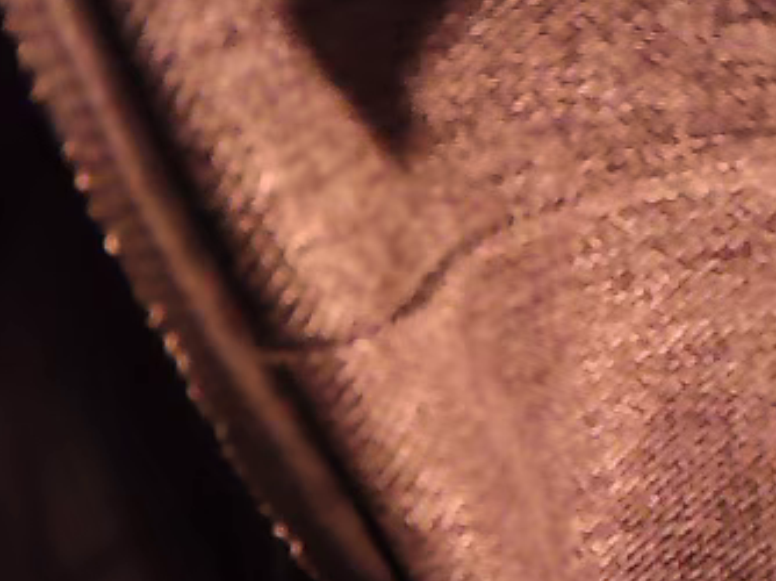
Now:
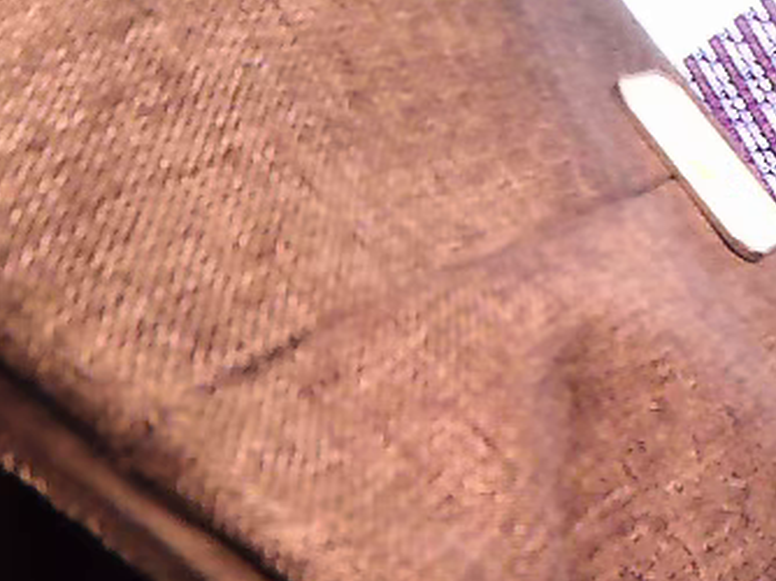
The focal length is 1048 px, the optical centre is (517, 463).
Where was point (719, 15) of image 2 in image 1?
out of view
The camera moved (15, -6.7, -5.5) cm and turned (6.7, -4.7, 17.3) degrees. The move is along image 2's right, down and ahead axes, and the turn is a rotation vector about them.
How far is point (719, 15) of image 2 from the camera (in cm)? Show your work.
In image 1: out of view, so can't triangulate
Estimated depth ~ 51.3 cm
